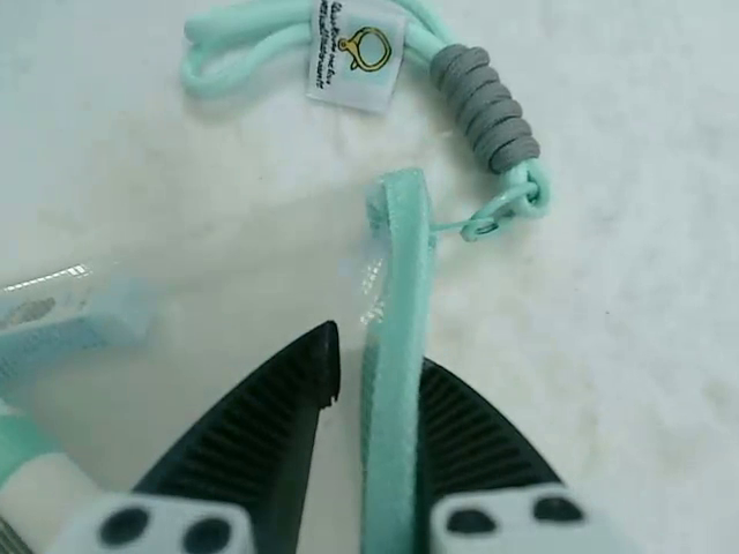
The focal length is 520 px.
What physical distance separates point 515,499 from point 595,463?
0.082 meters

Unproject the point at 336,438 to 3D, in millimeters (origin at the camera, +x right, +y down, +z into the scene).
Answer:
(-13, 49, 158)

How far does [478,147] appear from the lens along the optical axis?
0.505 feet

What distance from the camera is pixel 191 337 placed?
0.169m

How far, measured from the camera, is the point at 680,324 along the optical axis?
0.490 feet

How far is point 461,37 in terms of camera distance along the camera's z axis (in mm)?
161

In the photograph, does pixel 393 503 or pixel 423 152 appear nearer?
pixel 393 503

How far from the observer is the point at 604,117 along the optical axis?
0.157 m

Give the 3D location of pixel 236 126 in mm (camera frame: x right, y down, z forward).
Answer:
(-48, -50, 172)

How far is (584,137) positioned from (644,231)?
3.3 centimetres

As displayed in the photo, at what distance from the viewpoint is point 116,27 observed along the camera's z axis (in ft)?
0.588

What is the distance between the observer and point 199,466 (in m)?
0.089

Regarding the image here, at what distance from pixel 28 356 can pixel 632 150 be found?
19.6 cm

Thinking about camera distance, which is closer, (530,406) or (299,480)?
(299,480)

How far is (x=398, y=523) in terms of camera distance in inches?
3.77

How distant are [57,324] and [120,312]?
1.8 cm

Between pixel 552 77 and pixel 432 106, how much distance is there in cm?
3.7

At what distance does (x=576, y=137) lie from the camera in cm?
15.7

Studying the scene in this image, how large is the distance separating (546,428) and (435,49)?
119mm

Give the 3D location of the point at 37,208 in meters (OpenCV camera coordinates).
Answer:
(-0.118, -0.024, 0.179)
